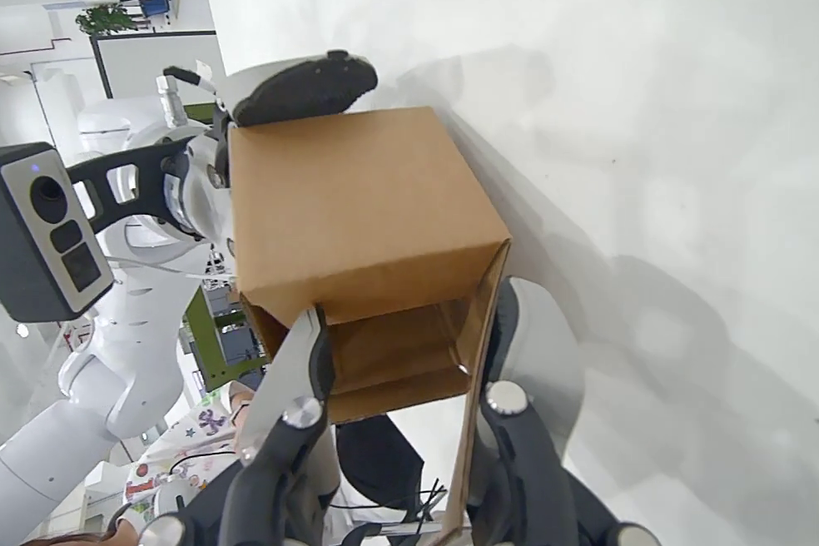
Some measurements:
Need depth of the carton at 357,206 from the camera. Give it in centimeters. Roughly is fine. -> About 12 centimeters
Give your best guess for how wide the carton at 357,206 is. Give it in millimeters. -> About 81 millimeters
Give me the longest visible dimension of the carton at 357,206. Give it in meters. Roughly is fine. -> About 0.12 meters
